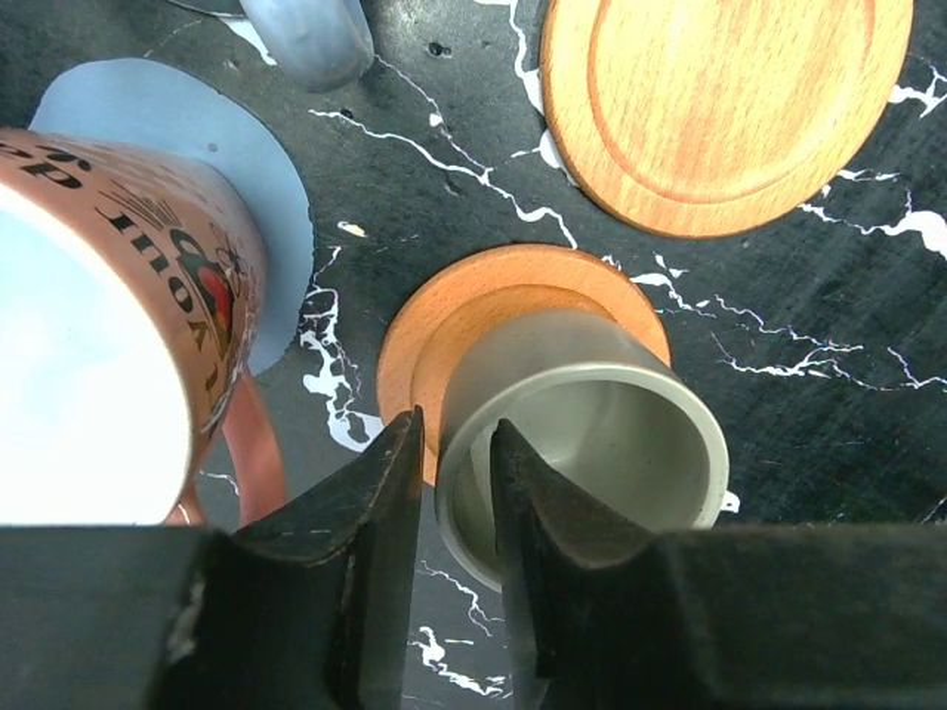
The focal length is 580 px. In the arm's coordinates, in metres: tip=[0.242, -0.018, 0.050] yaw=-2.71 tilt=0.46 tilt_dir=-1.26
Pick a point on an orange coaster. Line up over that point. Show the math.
Orange coaster: pixel (500, 284)
Where the gripper would land: (455, 432)
Gap right in the picture ≈ 0.014 m
Gap up in the picture ≈ 0.031 m
Picture right, in the arm's axes = (cos(yaw), sin(yaw)) = (cos(-2.71), sin(-2.71)) = (-0.908, -0.418)
Picture up, in the arm's axes = (-sin(yaw), cos(yaw)) = (0.418, -0.908)
Move = gap right × picture right + gap up × picture up = 0.014 × (-0.908, -0.418) + 0.031 × (0.418, -0.908) = (0.000, -0.034) m
Target = tip + move = (0.242, -0.018) + (0.000, -0.034) = (0.242, -0.052) m
Distance to move = √(0.000² + (-0.034)²) = 0.034 m
Lined up already (within 0.02 m)? 0.034 ≥ 0.02, so no
